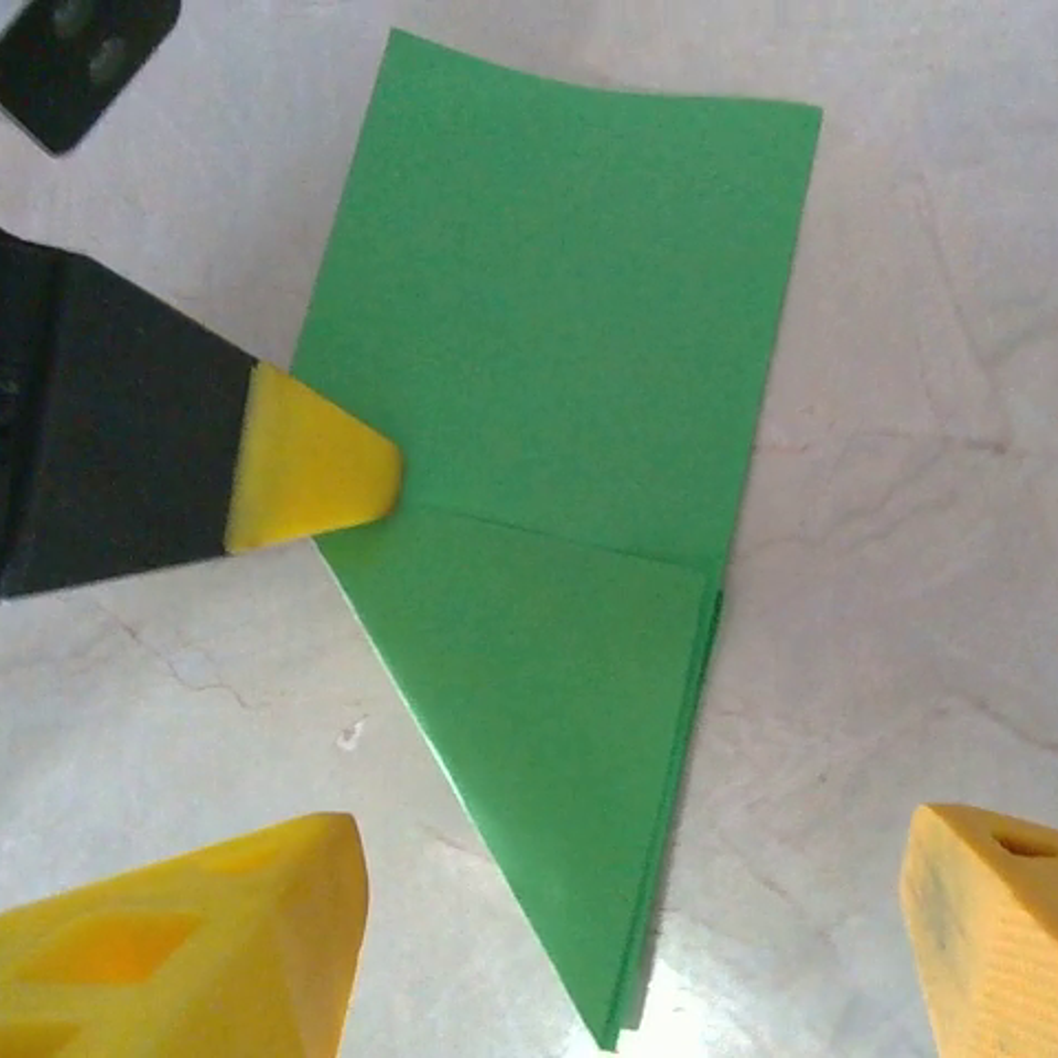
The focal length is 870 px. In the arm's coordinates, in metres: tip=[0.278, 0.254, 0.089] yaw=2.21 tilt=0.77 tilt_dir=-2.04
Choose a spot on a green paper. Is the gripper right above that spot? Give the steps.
Green paper: pixel (556, 270)
Spot straight below the gripper: (801, 795)
Offset right in the image ≈ -0.047 m
Offset up in the image ≈ 0.115 m
Image right, in the arm's axes = (cos(yaw), sin(yaw)) = (cos(2.21), sin(2.21)) = (-0.597, 0.803)
Image up, in the arm's axes = (-sin(yaw), cos(yaw)) = (-0.803, -0.597)
Move = offset right · image right + offset up · image up = -0.047 · (-0.597, 0.803) + 0.115 · (-0.803, -0.597) = (-0.064, -0.106) m
Goal = tip + move = (0.278, 0.254) + (-0.064, -0.106) = (0.214, 0.148) m
Length of the move = √((-0.064)² + (-0.106)²) = 0.124 m
Lined up (within 0.02 m)? 0.124 ≥ 0.02, so no
